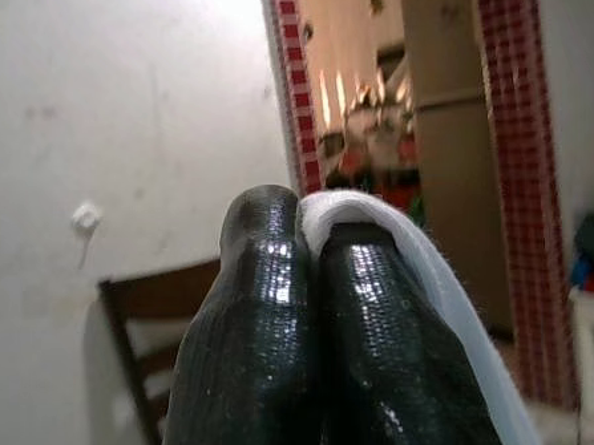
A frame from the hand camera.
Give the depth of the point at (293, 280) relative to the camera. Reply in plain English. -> Depth: 0.069 m.
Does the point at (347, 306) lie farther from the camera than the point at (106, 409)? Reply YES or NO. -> NO
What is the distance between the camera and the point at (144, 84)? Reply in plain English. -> Depth: 0.975 m.
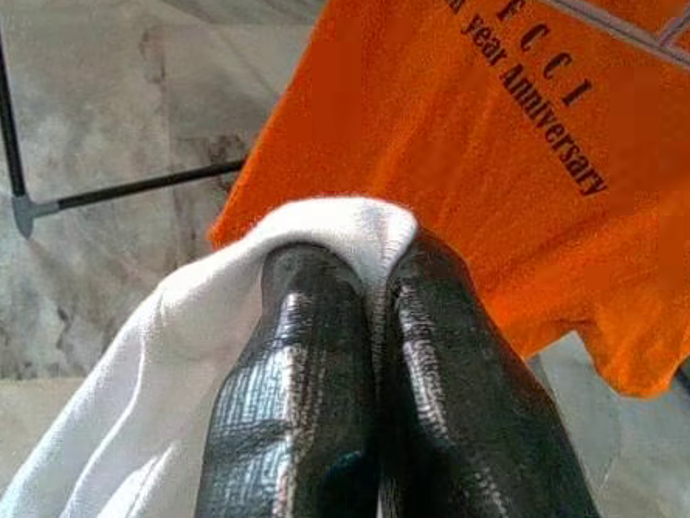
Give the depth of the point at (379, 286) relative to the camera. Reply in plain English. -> Depth: 0.081 m.
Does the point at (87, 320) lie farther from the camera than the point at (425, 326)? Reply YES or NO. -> YES
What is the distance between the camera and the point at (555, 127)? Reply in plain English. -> Depth: 0.501 m.
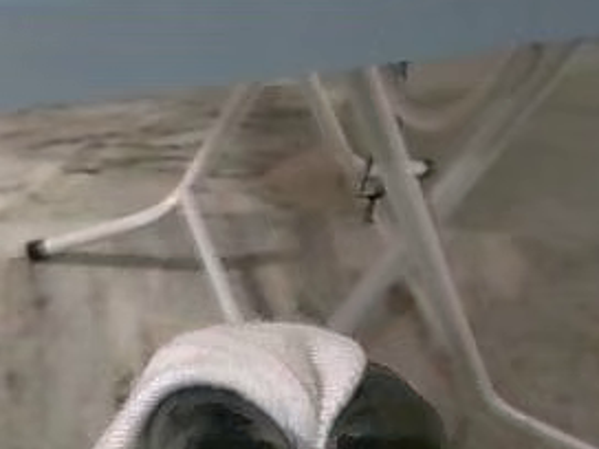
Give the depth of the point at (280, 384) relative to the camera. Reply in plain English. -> Depth: 0.082 m.
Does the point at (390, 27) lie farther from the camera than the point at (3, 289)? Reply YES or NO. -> NO
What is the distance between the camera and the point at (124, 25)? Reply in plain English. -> Depth: 0.288 m.
